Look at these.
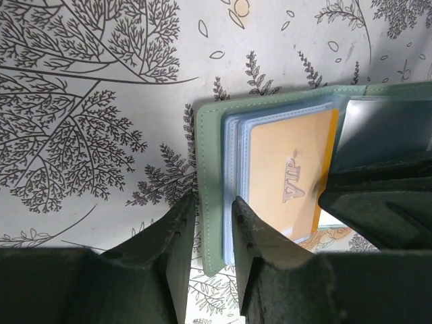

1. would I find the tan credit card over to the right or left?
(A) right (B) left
A
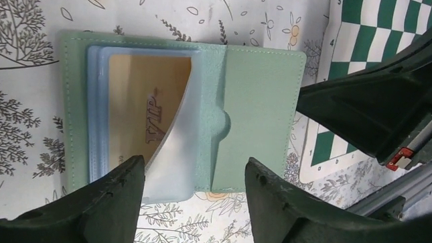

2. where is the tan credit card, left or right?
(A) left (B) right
A
